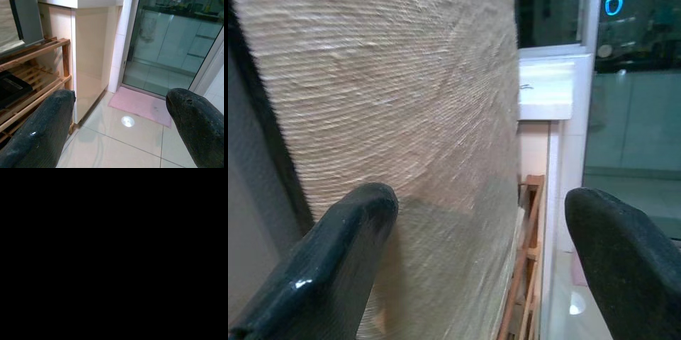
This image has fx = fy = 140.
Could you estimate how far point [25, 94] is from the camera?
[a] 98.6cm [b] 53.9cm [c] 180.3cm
[b]
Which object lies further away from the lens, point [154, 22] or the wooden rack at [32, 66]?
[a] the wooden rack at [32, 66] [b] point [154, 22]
[b]
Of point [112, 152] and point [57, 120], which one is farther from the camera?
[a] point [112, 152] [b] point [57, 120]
[a]
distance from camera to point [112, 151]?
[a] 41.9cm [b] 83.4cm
[b]
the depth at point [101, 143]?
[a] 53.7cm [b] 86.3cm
[b]
